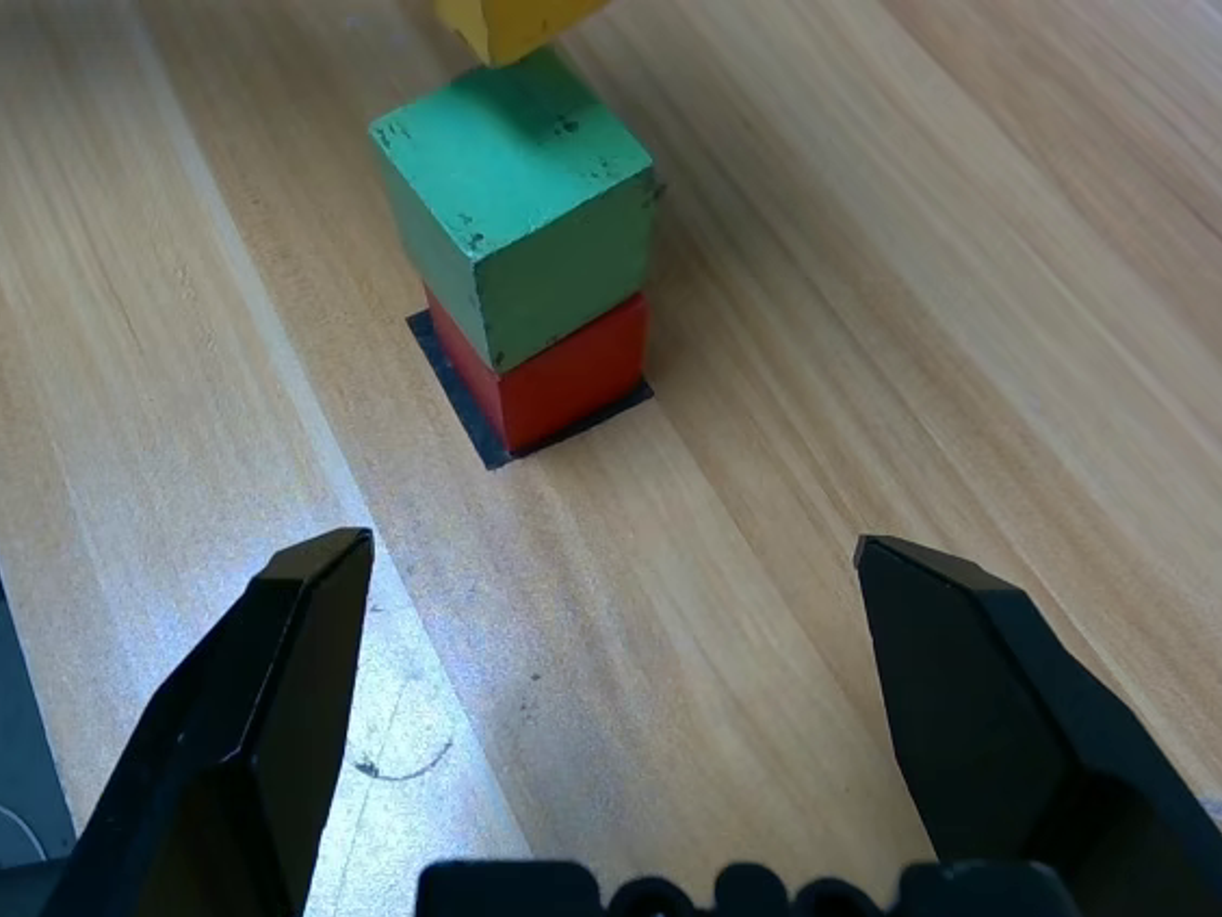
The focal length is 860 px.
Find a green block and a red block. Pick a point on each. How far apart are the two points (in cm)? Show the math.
Green block: pixel (518, 183), depth ≈ 16.0 cm
Red block: pixel (577, 378), depth ≈ 20.9 cm
Offset across the image ≈ 3.1 cm
Depth offset = 20.9 − 16.0 = 4.9 cm
Total distance = √(offset across the image² + depth offset²) = √(3.1² + 4.9²) = 5.8 cm
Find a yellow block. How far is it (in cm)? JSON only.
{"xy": [503, 31], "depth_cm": 14.2}
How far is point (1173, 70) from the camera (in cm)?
26.6
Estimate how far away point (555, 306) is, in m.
0.179
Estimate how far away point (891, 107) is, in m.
0.266
